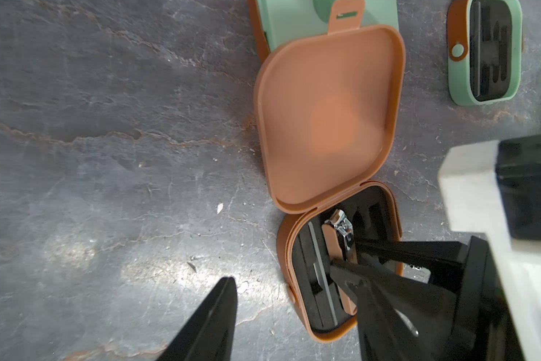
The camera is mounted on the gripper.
1. If the black foam insert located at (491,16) were shoved to the right across the picture, would it head toward the edge or the middle?
the edge
2. With the camera's leftward direction counted as positive, is the sideways correction the gripper needs to line up with the black foam insert negative or positive?
negative
